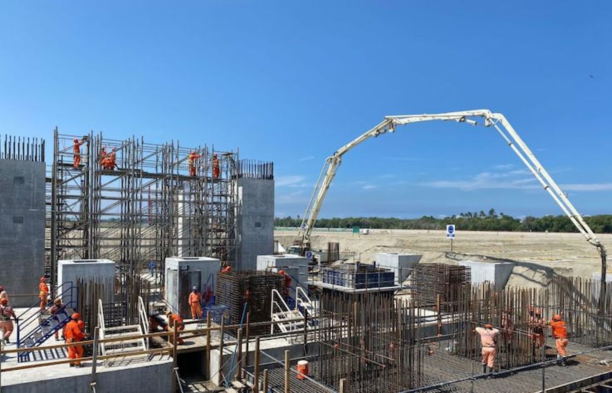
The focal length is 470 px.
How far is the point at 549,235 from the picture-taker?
63344mm

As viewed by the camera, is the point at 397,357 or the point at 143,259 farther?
the point at 143,259

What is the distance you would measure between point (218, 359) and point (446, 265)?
12.0 m

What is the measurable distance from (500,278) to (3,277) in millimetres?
21329

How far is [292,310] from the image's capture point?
56.1ft

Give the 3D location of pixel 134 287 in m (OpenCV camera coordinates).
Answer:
(-5.09, 2.70, 14.05)

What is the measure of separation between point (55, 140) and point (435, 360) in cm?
1889

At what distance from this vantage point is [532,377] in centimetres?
1234

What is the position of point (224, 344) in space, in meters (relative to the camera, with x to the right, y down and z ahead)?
(-2.24, 4.06, 13.03)

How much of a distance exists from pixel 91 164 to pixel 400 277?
16398 millimetres

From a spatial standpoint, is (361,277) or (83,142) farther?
(83,142)

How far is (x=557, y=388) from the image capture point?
37.2 feet

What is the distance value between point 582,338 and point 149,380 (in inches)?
541

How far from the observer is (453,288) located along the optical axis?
732 inches

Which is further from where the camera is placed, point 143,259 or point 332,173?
point 332,173

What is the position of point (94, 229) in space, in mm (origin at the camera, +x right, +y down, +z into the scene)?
(-10005, 1575, 22375)

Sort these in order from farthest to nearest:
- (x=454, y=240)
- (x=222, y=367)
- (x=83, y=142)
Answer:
(x=454, y=240) > (x=83, y=142) > (x=222, y=367)

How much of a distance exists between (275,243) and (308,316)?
66.7 feet

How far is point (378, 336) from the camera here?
1191 cm

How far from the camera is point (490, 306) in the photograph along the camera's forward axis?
46.8ft

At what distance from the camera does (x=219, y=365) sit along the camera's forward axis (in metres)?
12.8

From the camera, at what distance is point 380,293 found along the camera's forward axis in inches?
688

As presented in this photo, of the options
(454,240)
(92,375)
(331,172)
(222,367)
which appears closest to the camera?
(92,375)
